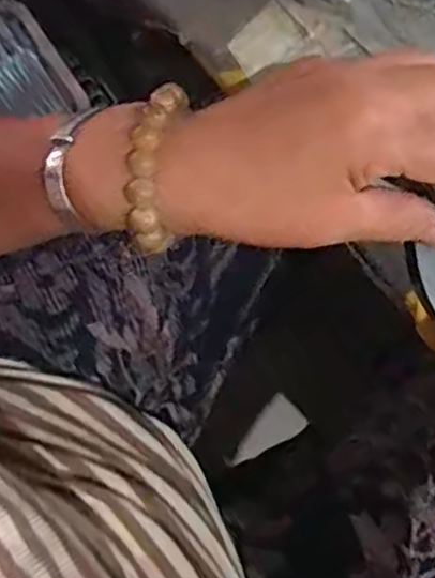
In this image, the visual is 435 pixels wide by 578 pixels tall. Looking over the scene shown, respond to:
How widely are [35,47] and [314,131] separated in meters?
0.52

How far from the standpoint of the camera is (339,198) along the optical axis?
0.911 feet

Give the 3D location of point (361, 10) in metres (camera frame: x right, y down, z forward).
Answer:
(0.074, -0.145, 0.347)

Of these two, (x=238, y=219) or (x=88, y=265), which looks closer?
(x=238, y=219)

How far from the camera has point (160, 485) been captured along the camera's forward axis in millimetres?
414

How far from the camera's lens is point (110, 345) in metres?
0.46

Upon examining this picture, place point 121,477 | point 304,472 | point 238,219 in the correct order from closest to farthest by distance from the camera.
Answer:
point 238,219 < point 121,477 < point 304,472

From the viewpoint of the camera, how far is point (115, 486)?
398mm

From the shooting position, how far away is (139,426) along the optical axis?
17.79 inches

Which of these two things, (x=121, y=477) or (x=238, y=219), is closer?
(x=238, y=219)

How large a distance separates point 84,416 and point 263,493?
0.398 feet

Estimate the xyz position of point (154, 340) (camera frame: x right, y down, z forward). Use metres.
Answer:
(-0.037, 0.030, 0.464)

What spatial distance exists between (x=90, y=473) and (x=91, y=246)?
0.433 ft

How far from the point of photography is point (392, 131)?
261mm

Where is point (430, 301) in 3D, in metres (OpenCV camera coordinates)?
(0.096, 0.006, 0.315)

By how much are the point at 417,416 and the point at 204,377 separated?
0.490 feet

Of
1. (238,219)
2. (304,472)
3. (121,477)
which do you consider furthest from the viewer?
(304,472)

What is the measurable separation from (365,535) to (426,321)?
0.14m

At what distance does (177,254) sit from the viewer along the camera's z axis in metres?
0.44

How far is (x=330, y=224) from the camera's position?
0.29 metres

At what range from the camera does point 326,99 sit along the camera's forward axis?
0.26 metres

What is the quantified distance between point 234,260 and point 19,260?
0.13m
